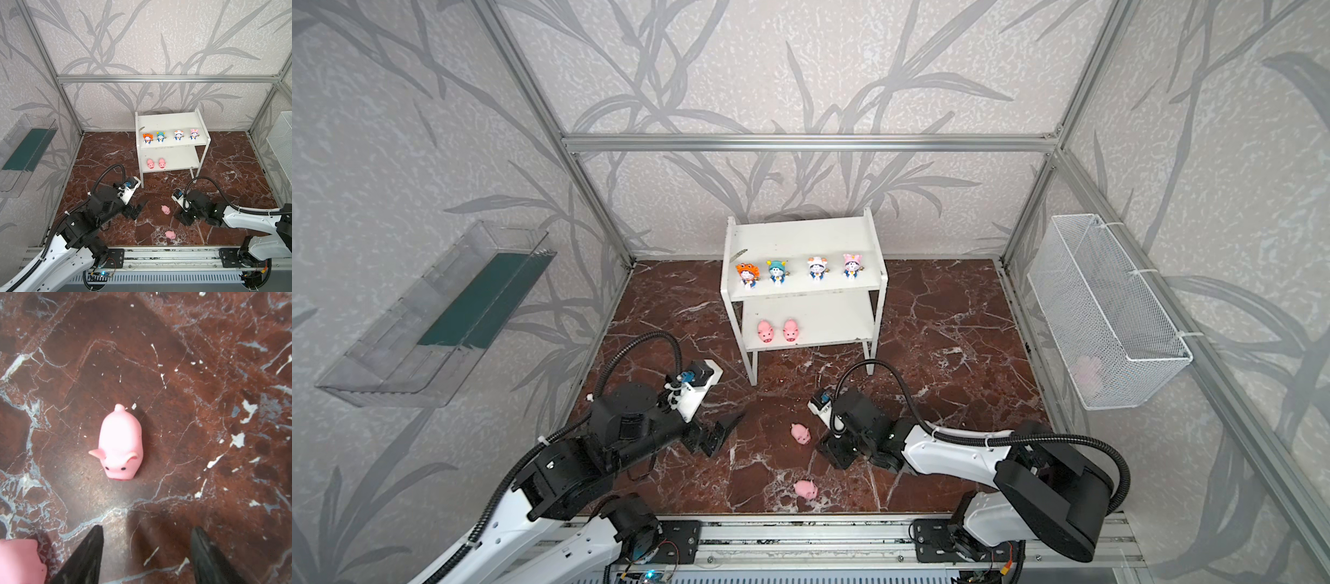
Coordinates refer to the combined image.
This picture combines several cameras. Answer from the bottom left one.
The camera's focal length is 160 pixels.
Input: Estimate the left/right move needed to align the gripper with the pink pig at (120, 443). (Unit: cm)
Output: 1.5cm left.
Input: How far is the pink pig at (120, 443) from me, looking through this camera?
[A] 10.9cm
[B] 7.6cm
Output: [A] 10.9cm
